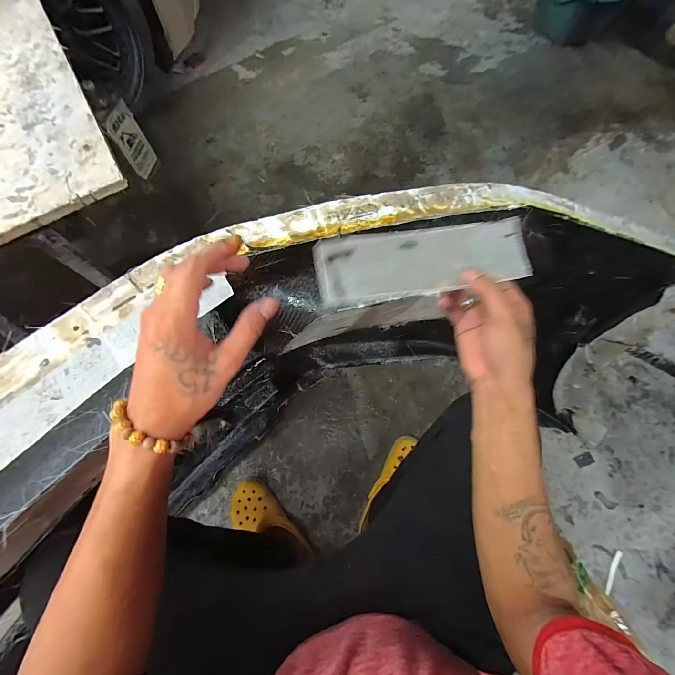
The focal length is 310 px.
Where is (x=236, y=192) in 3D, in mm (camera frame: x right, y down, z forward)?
(-373, -537, 1145)

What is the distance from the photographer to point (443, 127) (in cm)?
123.2

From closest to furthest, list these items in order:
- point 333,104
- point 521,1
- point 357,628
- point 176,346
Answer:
point 176,346
point 357,628
point 333,104
point 521,1

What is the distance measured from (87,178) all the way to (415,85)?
1.439 m

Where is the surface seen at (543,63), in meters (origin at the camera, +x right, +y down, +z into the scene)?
(0.898, -1.198, 1.351)

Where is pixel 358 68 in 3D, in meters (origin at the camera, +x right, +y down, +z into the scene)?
(0.094, -1.194, 1.375)

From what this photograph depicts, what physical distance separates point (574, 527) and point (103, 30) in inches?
82.97

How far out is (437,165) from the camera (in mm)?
1169

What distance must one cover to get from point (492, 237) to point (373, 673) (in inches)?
17.01

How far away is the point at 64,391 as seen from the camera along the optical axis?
310mm

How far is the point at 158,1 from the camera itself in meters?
1.113

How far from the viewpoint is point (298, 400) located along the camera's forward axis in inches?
32.69

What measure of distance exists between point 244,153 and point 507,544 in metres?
1.407

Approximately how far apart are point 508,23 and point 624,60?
20.85 inches

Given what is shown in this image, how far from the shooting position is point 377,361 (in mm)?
745

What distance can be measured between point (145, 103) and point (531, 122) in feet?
5.340

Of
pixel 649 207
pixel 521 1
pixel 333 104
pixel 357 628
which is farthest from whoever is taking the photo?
pixel 521 1

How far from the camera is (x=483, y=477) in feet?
1.088

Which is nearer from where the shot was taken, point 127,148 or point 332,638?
point 332,638

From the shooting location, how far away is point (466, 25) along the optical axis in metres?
1.461

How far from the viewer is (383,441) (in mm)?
808

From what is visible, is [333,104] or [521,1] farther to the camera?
[521,1]

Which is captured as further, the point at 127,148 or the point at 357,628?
the point at 127,148
